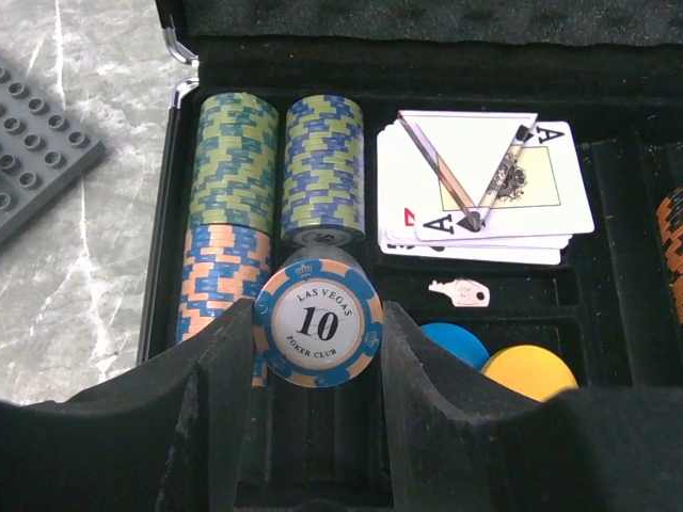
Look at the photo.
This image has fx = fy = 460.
What's the z-distance of pixel (276,341) from the camera?
a: 143 millimetres
b: 66 millimetres
Answer:
a
how far away is pixel (419,30) from the camera in this shot
a: 704 millimetres
b: 224 millimetres
c: 126 millimetres
d: 397 millimetres
Answer:
b
Tell me which of pixel (152,435) and pixel (269,92) sits nearer to the lens.
a: pixel (152,435)
b: pixel (269,92)
Answer:
a
what depth is pixel (423,85) at
a: 364 millimetres
b: 235 millimetres
c: 564 millimetres
d: 875 millimetres
Answer:
b
What's the camera depth reading for pixel (13,334)?
a: 229 millimetres
b: 147 millimetres
Answer:
a
